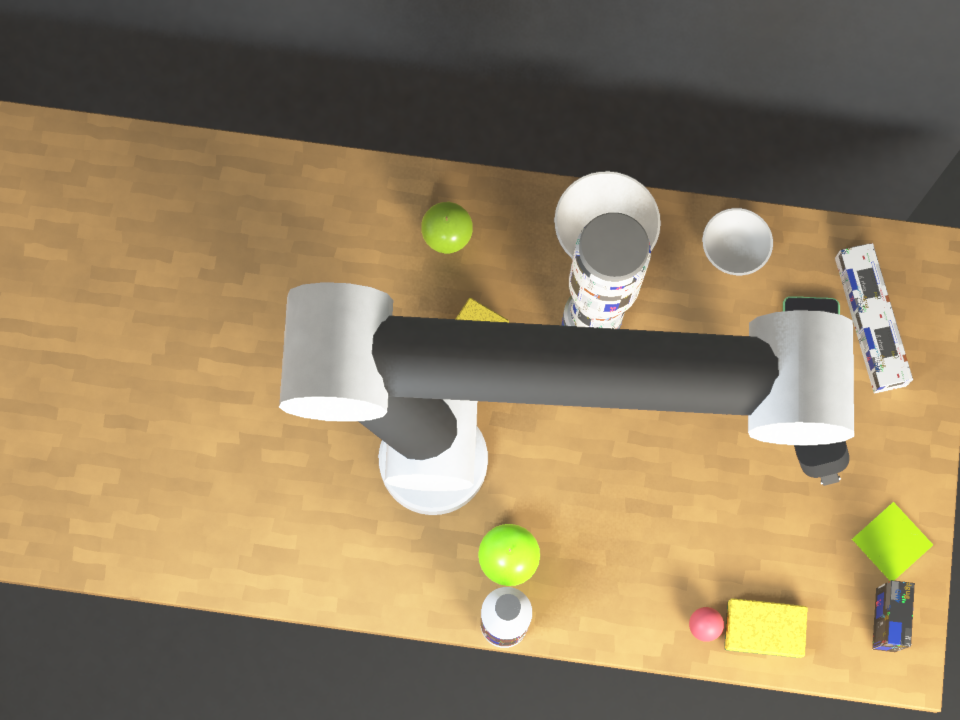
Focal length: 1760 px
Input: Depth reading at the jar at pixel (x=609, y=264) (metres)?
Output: That's 1.94 m.
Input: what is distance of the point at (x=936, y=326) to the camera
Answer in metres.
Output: 2.32 m from the camera.
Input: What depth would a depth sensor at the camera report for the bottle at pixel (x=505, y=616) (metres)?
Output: 2.03 m.
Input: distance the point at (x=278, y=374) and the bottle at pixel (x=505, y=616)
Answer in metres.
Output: It's about 0.48 m.
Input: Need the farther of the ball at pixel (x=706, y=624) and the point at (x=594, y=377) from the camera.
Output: My answer is the ball at pixel (x=706, y=624).
